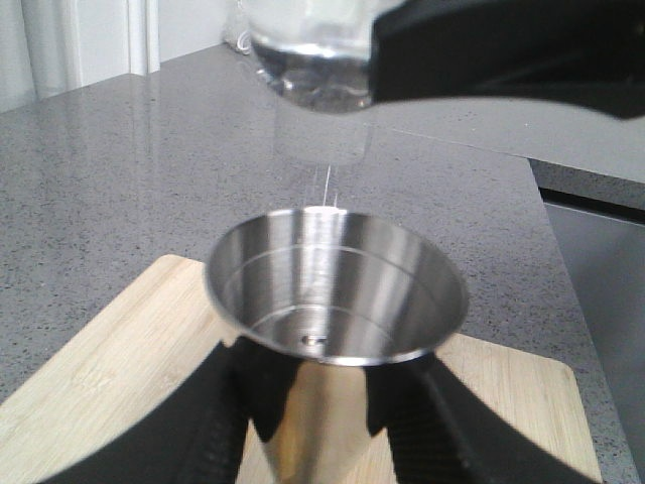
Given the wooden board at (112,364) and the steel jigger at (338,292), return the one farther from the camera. The wooden board.
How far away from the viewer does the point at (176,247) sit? ~39.4 cm.
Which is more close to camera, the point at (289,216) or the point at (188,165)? The point at (289,216).
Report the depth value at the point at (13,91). ~60.4 cm.
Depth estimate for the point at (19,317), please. ~30.4 cm.
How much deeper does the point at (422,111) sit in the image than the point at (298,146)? ~25.2 cm.
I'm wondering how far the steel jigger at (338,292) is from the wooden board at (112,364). ~19.1 cm.
